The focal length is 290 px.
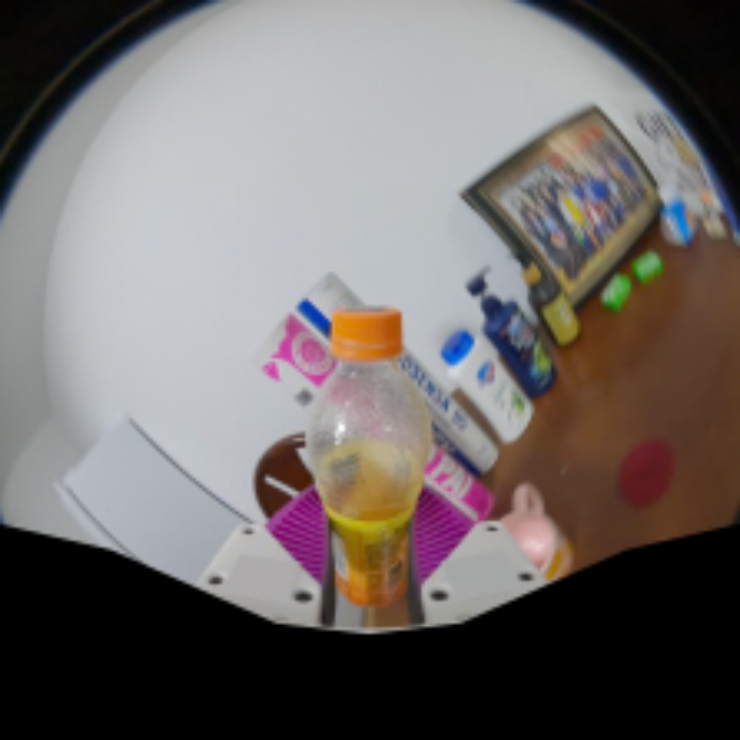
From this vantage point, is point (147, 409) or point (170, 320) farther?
point (147, 409)

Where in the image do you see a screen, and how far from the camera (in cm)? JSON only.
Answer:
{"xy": [569, 194], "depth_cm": 42.8}

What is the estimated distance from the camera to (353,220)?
1.861ft

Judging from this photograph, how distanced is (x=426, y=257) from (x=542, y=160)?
38.0 cm

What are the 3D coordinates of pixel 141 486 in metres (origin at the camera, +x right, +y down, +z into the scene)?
(-0.943, 0.478, 0.825)

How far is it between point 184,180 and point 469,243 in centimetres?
75.3

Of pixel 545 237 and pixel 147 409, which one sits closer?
pixel 545 237

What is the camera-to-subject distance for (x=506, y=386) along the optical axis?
421 millimetres

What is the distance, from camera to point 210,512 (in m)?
1.01

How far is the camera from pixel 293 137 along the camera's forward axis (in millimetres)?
478

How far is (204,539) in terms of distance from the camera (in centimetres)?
90.1

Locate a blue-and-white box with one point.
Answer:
(446, 383)

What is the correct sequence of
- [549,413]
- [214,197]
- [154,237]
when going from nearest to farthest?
1. [549,413]
2. [214,197]
3. [154,237]

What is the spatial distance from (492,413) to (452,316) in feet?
0.94

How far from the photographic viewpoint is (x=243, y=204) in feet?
1.82

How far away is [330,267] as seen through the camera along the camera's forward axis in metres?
0.62

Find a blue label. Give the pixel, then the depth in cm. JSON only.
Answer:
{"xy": [502, 336], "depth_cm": 41.8}

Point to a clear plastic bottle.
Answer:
(366,449)

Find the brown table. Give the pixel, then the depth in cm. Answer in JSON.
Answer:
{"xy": [612, 399], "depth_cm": 32.0}

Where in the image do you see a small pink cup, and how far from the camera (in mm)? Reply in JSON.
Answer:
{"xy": [529, 516], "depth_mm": 242}

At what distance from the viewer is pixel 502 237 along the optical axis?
1.672 feet

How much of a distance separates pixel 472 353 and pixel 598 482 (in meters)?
0.27

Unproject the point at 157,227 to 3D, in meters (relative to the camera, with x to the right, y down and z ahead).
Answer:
(-0.611, -0.410, 0.579)
